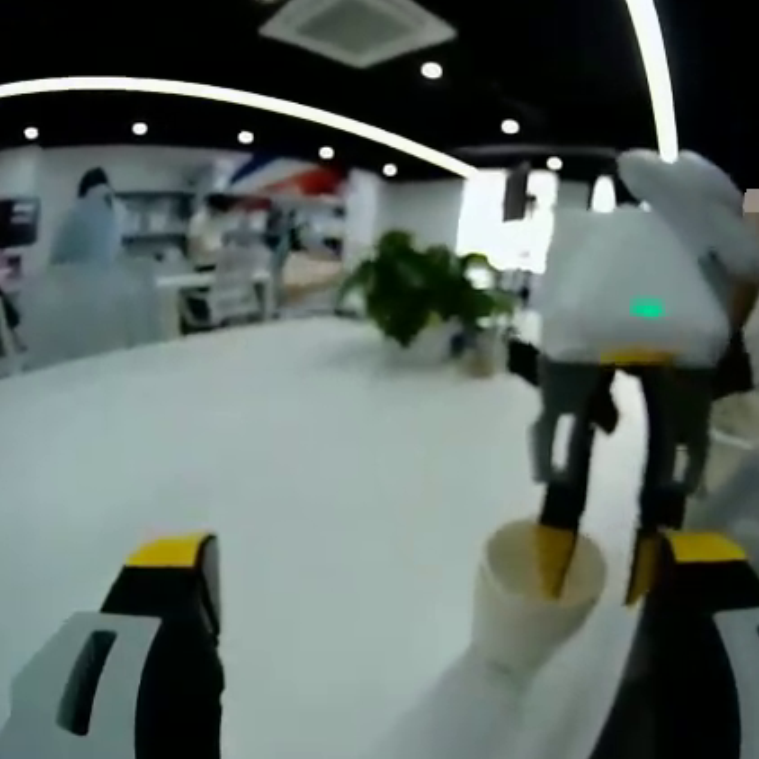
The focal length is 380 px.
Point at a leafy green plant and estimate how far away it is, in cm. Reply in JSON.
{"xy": [414, 290], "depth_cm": 76.1}
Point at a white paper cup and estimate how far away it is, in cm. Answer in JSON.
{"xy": [522, 625], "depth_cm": 16.4}
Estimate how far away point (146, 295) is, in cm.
87.8
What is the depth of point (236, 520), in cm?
33.4
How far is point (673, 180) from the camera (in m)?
0.089
